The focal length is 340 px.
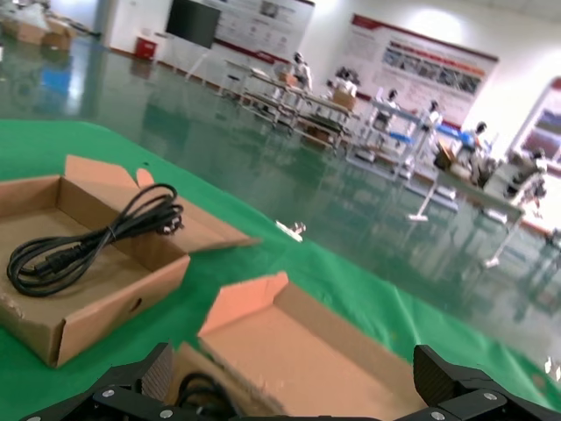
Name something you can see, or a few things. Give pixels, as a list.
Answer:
- cords (202,389)

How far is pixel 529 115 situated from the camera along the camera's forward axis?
4296mm

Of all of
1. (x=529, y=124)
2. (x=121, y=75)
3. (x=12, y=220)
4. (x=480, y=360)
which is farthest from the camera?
(x=121, y=75)

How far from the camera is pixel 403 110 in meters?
4.952

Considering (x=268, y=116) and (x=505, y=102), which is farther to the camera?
(x=268, y=116)

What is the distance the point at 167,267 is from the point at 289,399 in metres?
0.197

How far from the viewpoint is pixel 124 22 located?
5.635 meters

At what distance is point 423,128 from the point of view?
459.1cm

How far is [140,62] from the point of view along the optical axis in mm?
5944

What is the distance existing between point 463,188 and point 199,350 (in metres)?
2.998

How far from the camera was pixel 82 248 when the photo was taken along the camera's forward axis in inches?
15.67

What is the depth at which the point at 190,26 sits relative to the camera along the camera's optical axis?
5679mm

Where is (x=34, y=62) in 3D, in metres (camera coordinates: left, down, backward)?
(3.103, -1.871, -4.257)

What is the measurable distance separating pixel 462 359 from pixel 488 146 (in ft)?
14.120

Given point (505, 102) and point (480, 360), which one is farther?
point (505, 102)

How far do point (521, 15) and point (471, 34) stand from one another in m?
0.579

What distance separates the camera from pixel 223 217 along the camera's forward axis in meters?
0.684

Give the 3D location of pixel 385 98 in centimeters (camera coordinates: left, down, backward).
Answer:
(-153.7, -168.7, -509.9)
